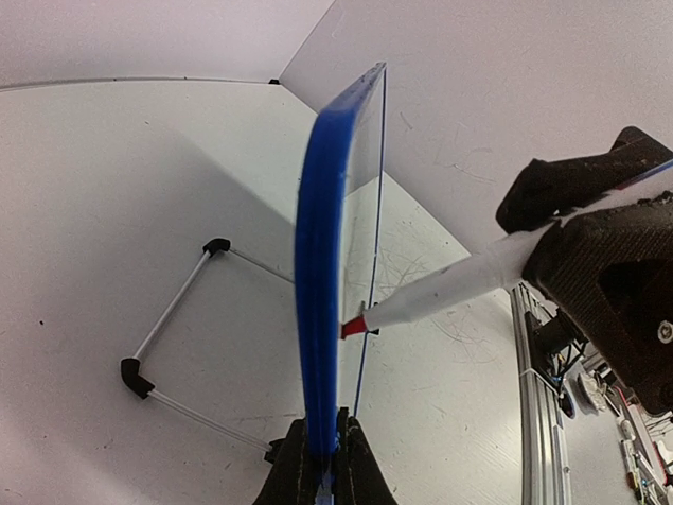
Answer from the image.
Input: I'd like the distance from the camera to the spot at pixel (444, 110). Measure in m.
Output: It's 0.697 metres away.
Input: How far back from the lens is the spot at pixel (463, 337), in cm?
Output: About 46.6 centimetres from the camera.
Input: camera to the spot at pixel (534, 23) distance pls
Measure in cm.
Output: The camera is 56.1 centimetres from the spot at pixel (534, 23).
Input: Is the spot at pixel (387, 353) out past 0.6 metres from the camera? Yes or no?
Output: No
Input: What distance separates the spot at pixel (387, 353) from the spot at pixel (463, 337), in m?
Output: approx 0.173 metres
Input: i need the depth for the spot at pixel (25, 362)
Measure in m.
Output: It's about 0.142 metres away.
